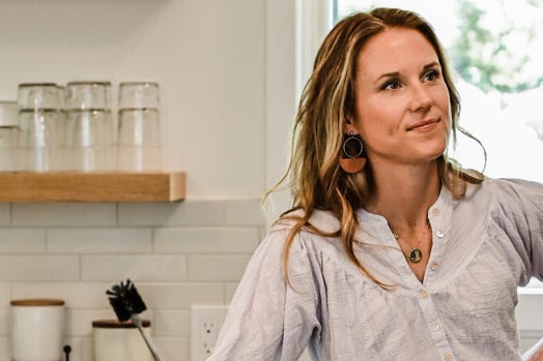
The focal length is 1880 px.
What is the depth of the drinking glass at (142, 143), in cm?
402.3
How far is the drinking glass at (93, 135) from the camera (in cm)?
399.8
